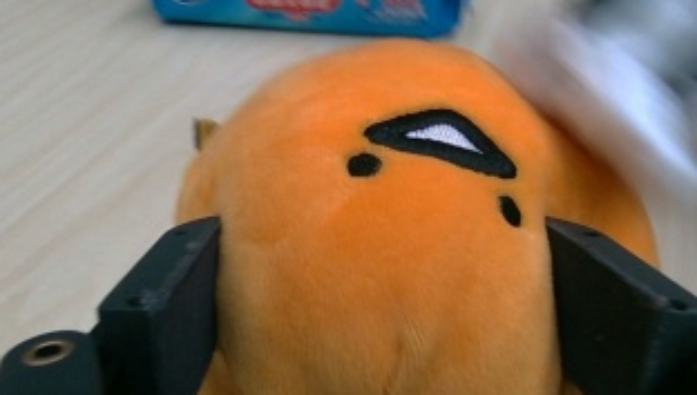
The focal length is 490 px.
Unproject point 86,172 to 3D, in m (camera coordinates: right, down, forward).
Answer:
(-0.124, -0.012, 0.226)

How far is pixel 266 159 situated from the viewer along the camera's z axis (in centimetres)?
8.8

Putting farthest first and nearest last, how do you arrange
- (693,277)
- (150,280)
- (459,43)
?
(459,43), (693,277), (150,280)

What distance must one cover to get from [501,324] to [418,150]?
33 mm

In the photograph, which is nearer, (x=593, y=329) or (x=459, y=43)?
(x=593, y=329)

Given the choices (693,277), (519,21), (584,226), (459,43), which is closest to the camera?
(584,226)

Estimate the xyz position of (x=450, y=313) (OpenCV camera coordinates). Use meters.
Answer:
(0.016, 0.018, 0.074)

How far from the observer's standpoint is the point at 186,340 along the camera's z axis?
0.07 m

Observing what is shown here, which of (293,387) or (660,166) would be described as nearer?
(293,387)

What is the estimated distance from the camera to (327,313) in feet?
0.24

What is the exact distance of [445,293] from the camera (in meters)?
0.07

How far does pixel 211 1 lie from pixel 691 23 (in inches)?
10.88

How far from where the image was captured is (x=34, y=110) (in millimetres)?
259

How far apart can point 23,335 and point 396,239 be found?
0.16 m

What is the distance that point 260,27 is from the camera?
328 millimetres

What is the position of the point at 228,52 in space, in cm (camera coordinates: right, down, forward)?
(-7.5, -9.1, 30.6)

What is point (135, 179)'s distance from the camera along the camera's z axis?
0.735 ft

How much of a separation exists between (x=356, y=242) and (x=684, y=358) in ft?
0.16

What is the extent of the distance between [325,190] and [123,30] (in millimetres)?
302

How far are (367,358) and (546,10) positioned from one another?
35.7 cm

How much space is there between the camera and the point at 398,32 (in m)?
0.32

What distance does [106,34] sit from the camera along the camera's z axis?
31.9 cm

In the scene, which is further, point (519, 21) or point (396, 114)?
point (519, 21)
